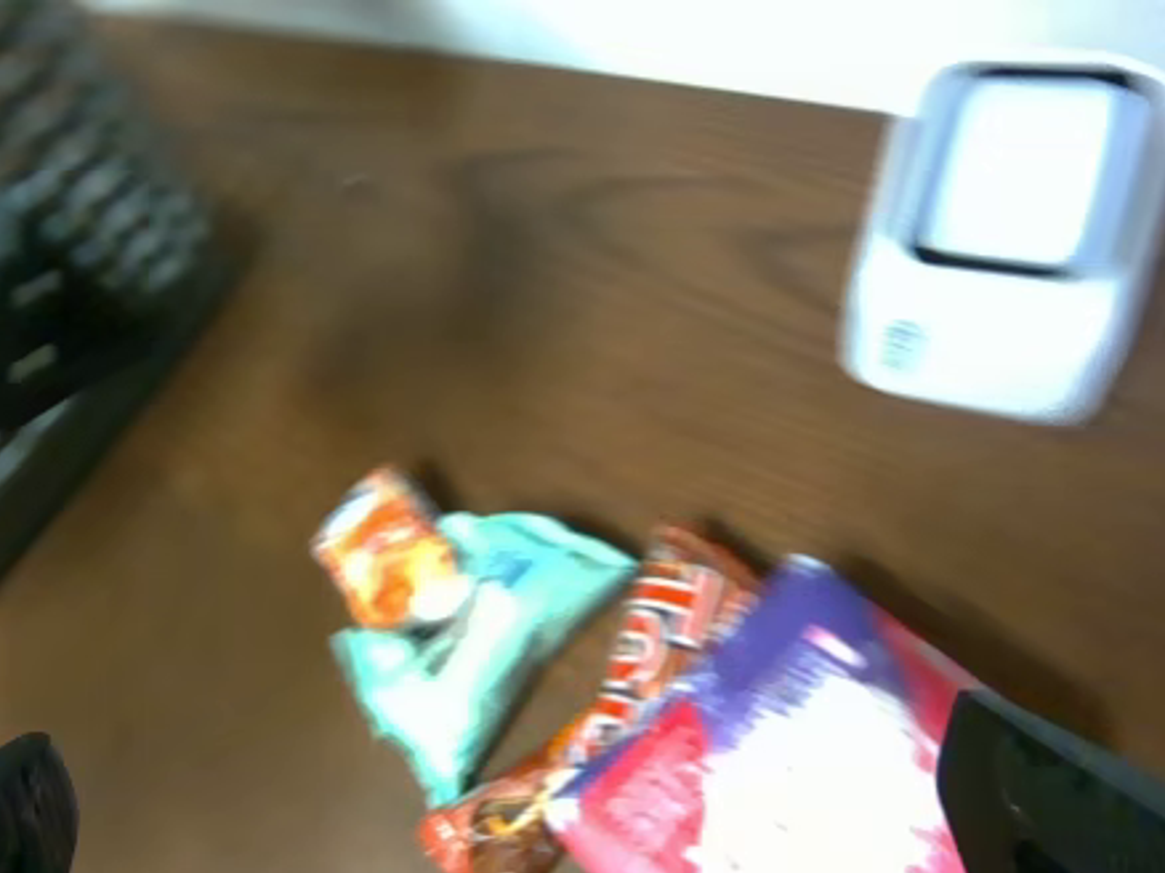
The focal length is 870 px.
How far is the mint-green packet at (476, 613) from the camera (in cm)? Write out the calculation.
Physical span ≈ 11.3 cm
Endpoints: (381, 735), (550, 519)
Span in the image = √((550 - 381)² + (735 - 519)²) = 274 px
Depth = focal length · physical span / span in the image = 870 · 11.3 / 274 = 35.9 cm
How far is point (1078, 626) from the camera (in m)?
0.315
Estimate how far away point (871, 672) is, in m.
0.277
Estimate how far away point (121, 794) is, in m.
0.409
